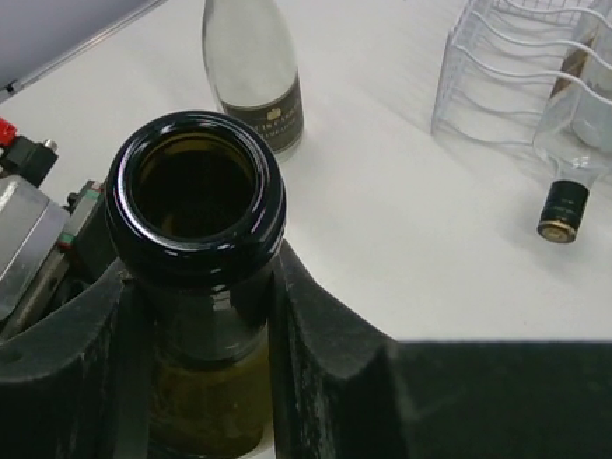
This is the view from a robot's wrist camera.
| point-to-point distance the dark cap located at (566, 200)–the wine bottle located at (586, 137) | 8.9cm |
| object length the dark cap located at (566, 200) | 5.3cm |
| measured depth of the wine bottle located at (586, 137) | 49.8cm |
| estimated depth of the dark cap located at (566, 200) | 44.8cm |
